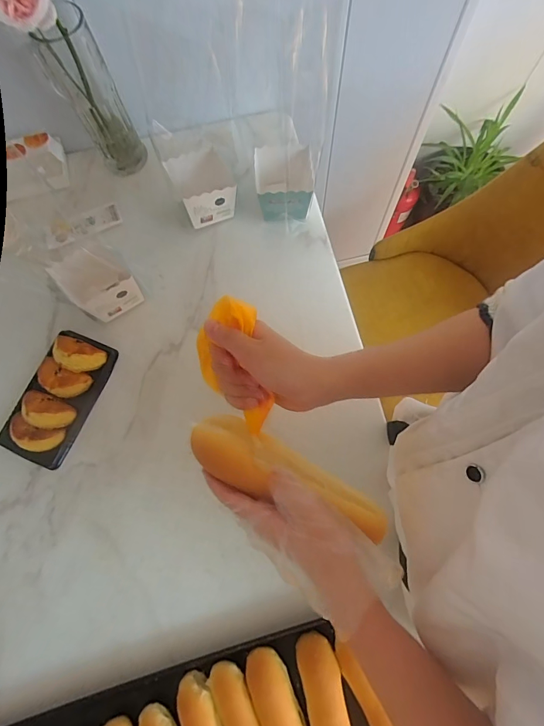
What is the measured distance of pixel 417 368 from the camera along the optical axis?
0.33 meters

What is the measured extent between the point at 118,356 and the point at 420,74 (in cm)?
88.2

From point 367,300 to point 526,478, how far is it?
2.350ft

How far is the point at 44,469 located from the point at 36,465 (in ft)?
0.05

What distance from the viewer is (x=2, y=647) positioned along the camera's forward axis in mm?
476

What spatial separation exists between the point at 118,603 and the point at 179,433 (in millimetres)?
229

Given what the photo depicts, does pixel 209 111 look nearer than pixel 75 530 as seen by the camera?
No

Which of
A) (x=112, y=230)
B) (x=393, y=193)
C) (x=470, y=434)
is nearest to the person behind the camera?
(x=470, y=434)

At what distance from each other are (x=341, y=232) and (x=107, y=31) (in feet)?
2.93

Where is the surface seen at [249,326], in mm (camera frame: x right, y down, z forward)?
(-19, -30, 309)

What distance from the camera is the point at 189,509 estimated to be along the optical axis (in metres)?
0.53

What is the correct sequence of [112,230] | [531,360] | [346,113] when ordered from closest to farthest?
[531,360] → [112,230] → [346,113]

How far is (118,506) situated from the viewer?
534mm

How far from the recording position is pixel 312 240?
2.062 feet

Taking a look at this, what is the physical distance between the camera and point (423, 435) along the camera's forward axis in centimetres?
31.0

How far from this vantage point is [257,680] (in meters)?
0.45

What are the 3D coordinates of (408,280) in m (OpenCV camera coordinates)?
(0.335, -0.203, 0.897)

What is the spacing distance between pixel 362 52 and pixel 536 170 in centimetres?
39.9

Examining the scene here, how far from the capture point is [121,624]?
0.49m

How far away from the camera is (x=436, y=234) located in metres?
0.86

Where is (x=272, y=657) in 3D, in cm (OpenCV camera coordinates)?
(0.1, 36.1, 46.1)

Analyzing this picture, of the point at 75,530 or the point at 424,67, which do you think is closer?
the point at 75,530

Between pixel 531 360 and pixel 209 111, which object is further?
pixel 209 111
